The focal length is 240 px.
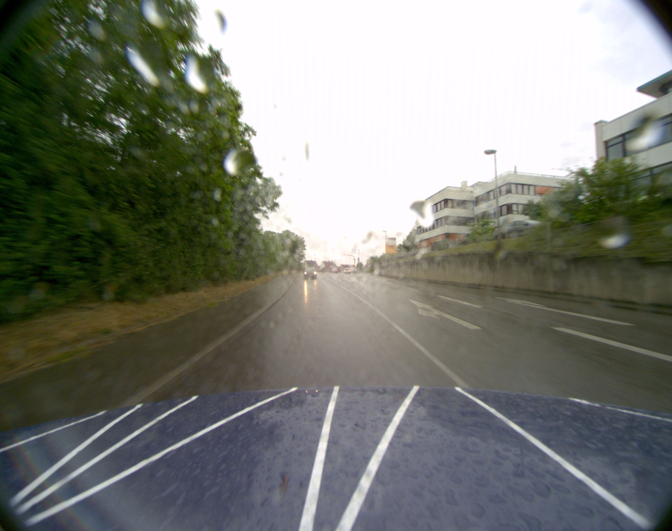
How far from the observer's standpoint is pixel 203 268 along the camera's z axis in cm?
1061

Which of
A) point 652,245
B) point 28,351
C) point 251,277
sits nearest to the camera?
point 28,351

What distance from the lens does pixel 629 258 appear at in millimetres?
7516

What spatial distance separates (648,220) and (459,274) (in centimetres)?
912

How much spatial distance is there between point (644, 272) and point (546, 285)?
3.30 meters

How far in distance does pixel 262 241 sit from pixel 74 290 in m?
20.8

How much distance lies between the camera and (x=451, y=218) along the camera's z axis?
1921 inches

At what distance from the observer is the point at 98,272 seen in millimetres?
5501

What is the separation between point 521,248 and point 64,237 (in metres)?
16.8

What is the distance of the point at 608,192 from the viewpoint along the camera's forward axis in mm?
10454

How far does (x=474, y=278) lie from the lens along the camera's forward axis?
50.4ft

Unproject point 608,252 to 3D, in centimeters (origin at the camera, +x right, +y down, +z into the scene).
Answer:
(922, -52, 801)

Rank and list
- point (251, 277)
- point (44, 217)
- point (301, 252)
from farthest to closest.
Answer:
point (301, 252) > point (251, 277) > point (44, 217)

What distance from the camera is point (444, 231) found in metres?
43.7

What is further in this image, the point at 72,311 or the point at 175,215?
the point at 175,215

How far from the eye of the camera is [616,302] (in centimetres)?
758

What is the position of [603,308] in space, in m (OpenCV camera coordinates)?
(8.42, 1.29, 7.47)

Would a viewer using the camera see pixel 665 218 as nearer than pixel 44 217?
No

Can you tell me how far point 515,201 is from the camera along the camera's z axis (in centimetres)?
3608

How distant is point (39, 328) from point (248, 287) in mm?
10785

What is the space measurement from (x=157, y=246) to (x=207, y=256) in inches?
129

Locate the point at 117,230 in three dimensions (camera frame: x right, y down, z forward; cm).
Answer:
(-516, -89, 554)

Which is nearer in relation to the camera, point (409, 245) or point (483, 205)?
point (483, 205)
